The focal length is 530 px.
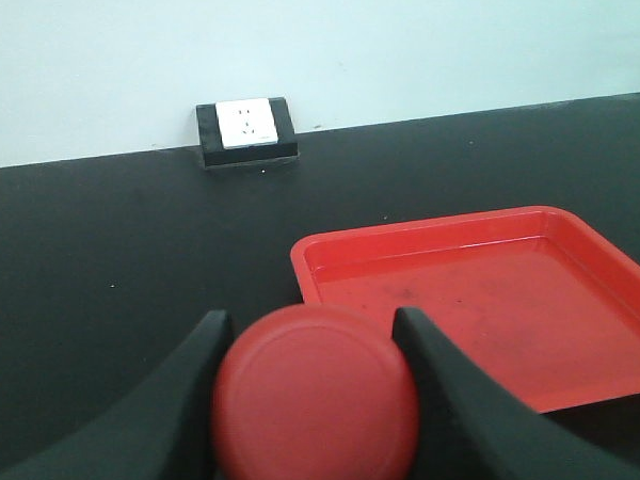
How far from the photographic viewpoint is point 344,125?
929 millimetres

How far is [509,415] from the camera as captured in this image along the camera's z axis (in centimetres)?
7.8

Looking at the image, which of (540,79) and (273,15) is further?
(540,79)

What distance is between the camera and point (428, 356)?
3.75 inches

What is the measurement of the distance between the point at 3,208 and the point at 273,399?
748mm

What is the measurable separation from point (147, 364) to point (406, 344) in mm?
417

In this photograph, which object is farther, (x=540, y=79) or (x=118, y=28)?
(x=540, y=79)

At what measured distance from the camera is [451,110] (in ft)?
3.187

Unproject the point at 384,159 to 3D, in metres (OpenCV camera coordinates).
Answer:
(0.101, -0.126, 0.821)

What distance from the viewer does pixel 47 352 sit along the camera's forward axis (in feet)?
1.608

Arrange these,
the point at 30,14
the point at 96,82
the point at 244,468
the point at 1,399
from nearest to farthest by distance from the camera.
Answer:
the point at 244,468, the point at 1,399, the point at 30,14, the point at 96,82

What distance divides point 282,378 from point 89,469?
41 mm

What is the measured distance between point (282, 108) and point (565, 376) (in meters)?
0.581

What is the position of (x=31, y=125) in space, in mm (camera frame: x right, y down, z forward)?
(-438, -175, 795)

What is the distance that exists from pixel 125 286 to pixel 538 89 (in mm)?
829

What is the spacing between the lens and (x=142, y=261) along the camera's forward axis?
605 mm

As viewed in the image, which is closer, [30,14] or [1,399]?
[1,399]

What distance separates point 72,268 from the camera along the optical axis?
0.598m

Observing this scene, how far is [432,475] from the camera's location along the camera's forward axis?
9.3 cm

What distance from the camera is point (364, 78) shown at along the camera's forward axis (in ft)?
2.930

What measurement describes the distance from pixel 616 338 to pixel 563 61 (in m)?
0.676

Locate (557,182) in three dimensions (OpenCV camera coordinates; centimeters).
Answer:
(33.4, -8.1, 74.7)

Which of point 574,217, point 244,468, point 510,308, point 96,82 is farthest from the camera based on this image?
point 96,82
